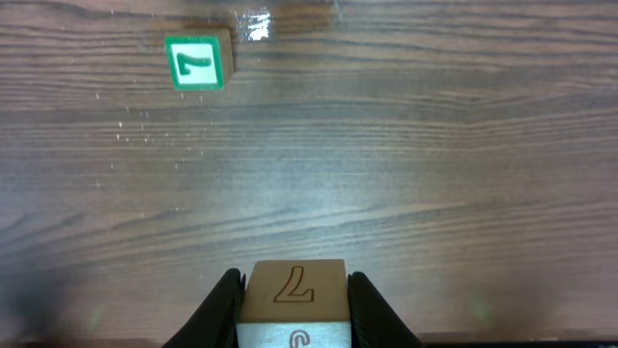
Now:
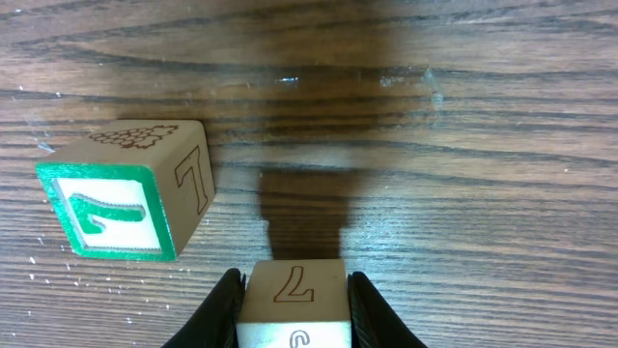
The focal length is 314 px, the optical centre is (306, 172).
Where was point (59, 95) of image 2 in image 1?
[153, 15]
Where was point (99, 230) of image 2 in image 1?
[188, 73]
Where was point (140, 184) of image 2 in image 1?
[211, 46]
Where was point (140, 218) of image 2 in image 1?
[209, 65]
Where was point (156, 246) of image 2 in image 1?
[214, 81]
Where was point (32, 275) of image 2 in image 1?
[118, 135]
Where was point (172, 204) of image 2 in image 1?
[222, 60]
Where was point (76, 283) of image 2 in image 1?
[146, 139]
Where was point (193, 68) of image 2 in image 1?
[225, 0]
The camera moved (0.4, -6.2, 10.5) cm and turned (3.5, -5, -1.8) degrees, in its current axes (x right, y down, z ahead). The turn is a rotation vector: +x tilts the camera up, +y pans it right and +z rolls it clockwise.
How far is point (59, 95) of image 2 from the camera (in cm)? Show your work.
In image 1: (153, 15)
Lens distortion: small
With the camera's turn undone = (153, 15) rotated by (-3.5, 5, 1.8) degrees = (194, 39)
Shift in x = 194 − 59 = 135 px
Pixels from centre = 194 − 306 = -112 px
Depth = (focal length × move right − pixels from centre × move ahead) ÷ shift = (314 × 0.4 − (-112) × 10.5) ÷ 135 = (125.6 − (-1176)) ÷ 135 = 1301.6 ÷ 135 = 9.6 cm
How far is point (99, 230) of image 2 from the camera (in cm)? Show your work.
In image 1: (188, 73)
Lens distortion: small
With the camera's turn undone = (188, 73) rotated by (-3.5, 5, 1.8) degrees = (223, 93)
Shift in y = 93 − 230 = -137 px
Pixels from centre = 93 − 172 = -79 px
Depth = (focal length × move down − pixels from centre × move ahead) ÷ shift = (314 × (-6.2) − (-79) × 10.5) ÷ (-137) = (-1946.8 − (-829.5)) ÷ (-137) = -1117.3 ÷ (-137) = 8.2 cm
